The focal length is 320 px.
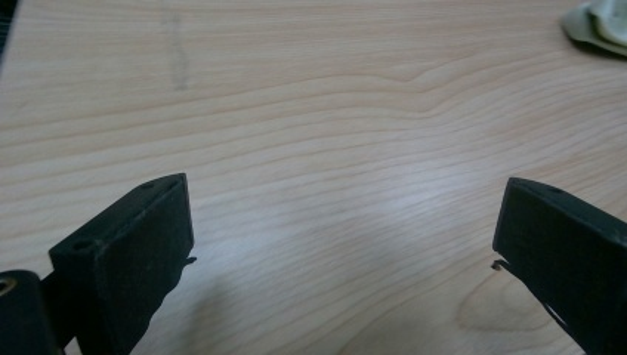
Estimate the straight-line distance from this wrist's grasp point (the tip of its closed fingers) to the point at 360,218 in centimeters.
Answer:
2.1

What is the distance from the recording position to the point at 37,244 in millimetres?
112

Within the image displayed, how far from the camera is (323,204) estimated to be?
132 mm

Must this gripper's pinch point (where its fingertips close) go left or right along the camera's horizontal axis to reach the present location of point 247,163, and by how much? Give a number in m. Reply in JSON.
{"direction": "left", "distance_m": 0.038}

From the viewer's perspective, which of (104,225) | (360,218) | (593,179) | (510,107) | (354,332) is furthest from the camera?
(510,107)

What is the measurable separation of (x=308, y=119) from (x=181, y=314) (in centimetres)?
10.0

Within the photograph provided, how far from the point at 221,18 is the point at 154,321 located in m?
0.180

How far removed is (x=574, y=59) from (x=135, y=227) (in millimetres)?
275

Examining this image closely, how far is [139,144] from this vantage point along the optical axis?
0.141 m

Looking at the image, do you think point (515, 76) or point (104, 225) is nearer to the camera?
point (104, 225)

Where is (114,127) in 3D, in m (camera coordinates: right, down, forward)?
(-0.090, -0.023, 0.145)

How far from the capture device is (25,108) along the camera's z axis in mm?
146

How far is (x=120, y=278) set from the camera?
6.1 centimetres

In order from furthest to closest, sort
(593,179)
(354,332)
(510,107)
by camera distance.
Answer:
1. (510,107)
2. (593,179)
3. (354,332)

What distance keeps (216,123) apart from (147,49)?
72 mm

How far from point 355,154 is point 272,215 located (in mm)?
49

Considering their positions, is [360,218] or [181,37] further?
[181,37]

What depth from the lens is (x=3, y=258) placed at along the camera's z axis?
109 millimetres

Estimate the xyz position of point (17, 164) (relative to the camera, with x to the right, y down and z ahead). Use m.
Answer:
(-0.120, -0.005, 0.129)

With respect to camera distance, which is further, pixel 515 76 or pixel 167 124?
pixel 515 76

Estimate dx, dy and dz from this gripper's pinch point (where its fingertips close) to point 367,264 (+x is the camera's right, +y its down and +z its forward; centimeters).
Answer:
(1.0, 2.5, 0.6)

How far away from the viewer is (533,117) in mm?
175

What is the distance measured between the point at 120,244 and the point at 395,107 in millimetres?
144

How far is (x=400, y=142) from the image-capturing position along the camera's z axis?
155 millimetres

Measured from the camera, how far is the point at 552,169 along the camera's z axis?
0.503ft

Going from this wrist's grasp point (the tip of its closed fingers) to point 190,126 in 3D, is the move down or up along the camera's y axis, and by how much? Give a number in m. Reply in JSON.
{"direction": "up", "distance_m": 0.031}

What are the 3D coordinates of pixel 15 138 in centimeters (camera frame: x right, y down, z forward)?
(-12.8, -1.7, 13.6)
